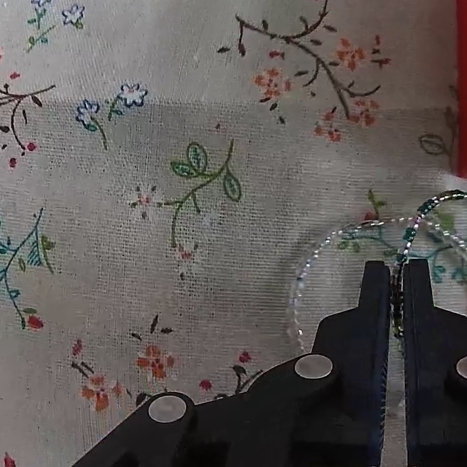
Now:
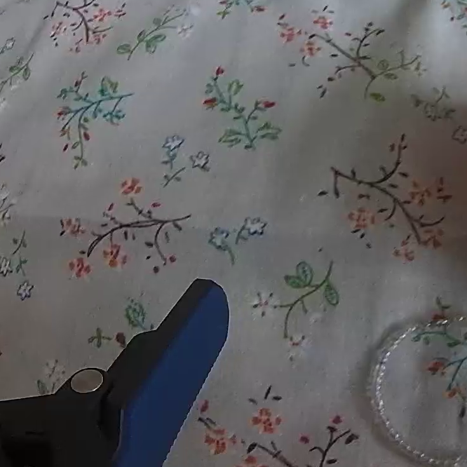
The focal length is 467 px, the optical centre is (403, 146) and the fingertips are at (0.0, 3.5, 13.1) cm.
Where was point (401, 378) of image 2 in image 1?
[324, 299]
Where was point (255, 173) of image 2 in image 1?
[138, 27]
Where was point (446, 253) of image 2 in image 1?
[383, 132]
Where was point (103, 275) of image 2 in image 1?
out of view
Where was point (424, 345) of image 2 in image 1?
[352, 254]
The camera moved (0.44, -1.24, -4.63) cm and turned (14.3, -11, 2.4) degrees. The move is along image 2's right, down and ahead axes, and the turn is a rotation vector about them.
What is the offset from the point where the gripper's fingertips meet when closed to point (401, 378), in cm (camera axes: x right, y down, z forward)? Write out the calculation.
In image 1: (324, 299)
Lens distortion: too large to triangulate
Estimated depth ≈ 16.4 cm
Right of the camera ≈ -0.1 cm
Down from the camera ≈ 8.9 cm
Offset = (right, down, depth) - fingertips = (-0.1, 8.9, 16.4) - (0.0, 3.5, 13.1) = (-0.1, 5.4, 3.3) cm
Is that point where the fingertips would close? no
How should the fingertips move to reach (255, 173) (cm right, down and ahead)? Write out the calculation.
In image 1: (138, 27)
Lens distortion: too large to triangulate
Estimated depth ≈ 19.8 cm
Right of the camera ≈ -6.5 cm
Down from the camera ≈ 1.2 cm
Offset = (right, down, depth) - fingertips = (-6.5, 1.2, 19.8) - (0.0, 3.5, 13.1) = (-6.5, -2.3, 6.7) cm
Is that point where the fingertips would close? no
